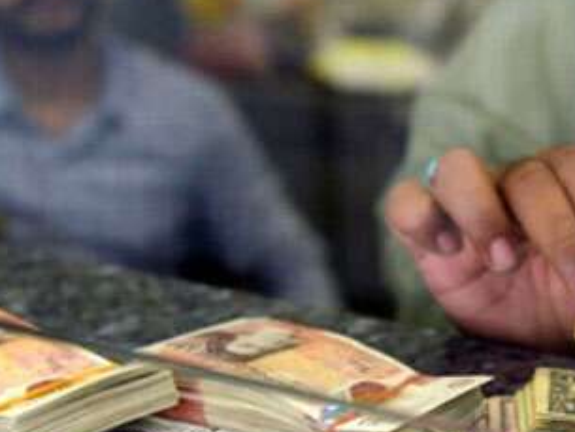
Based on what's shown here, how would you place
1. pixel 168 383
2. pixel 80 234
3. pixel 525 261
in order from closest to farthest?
pixel 168 383 → pixel 525 261 → pixel 80 234

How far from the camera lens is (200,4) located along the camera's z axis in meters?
2.85

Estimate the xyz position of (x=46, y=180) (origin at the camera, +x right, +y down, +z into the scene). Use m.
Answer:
(-0.42, -0.06, 2.29)

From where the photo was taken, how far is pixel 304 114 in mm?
2657

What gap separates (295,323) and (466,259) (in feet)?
0.48

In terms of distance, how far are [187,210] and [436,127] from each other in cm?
96

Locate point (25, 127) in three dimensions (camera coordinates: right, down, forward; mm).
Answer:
(-469, -159, 2349)

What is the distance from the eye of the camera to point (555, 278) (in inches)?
37.0

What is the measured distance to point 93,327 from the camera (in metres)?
0.97

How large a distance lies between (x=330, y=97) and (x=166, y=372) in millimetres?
1873

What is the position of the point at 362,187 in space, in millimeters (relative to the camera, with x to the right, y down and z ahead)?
(145, -54, 2468)

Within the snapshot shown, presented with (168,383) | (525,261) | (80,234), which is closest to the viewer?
(168,383)

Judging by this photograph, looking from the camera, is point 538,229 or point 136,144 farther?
point 136,144

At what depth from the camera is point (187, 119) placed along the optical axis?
2.41 m

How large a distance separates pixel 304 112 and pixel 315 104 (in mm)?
30

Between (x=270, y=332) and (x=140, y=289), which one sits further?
(x=140, y=289)

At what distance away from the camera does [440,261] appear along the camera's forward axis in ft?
3.31

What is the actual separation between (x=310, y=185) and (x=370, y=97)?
0.21 meters

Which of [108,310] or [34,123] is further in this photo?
[34,123]

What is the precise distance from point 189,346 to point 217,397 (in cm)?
9

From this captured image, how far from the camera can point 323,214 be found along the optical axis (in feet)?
8.12

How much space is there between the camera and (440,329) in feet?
3.27

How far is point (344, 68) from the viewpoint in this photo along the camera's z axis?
2675 millimetres
